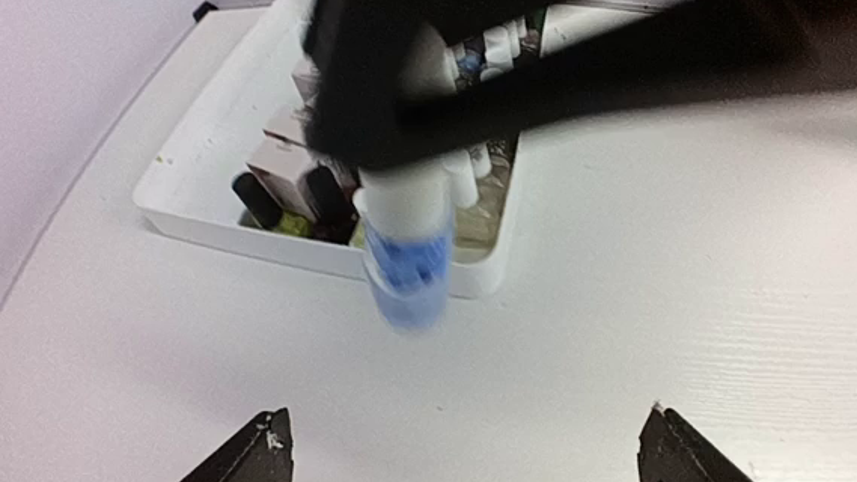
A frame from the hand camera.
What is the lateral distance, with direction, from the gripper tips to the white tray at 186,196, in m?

Just about 0.217 metres left.

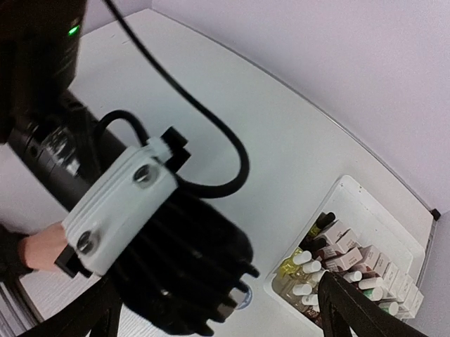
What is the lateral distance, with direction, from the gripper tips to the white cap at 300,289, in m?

Just about 0.111 metres right.

